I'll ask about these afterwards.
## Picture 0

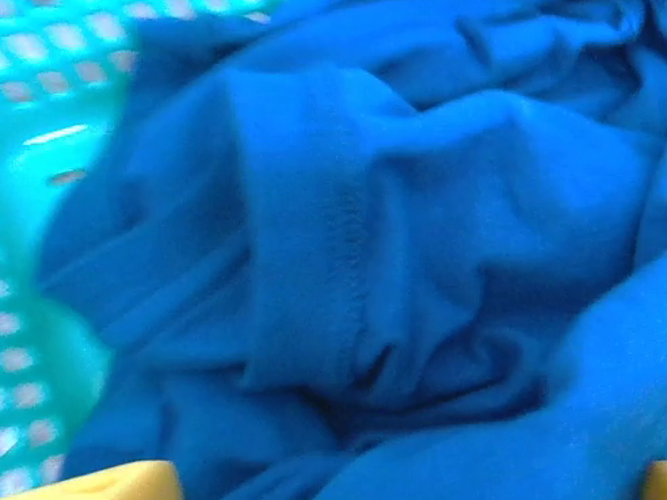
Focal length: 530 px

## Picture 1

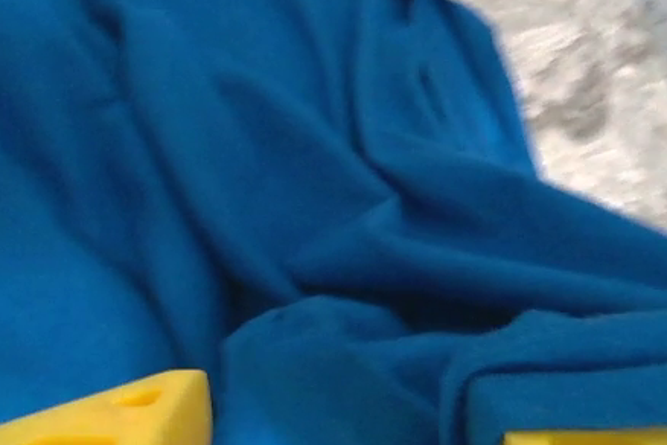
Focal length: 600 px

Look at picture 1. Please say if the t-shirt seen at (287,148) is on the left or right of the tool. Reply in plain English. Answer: Left, that's it.
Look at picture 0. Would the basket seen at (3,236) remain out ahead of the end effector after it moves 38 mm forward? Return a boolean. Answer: true
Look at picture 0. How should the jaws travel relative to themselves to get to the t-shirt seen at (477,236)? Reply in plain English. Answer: The move is 16 mm right, 28 mm up and 54 mm forward.
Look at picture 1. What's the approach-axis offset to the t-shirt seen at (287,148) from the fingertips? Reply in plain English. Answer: 180 mm more.
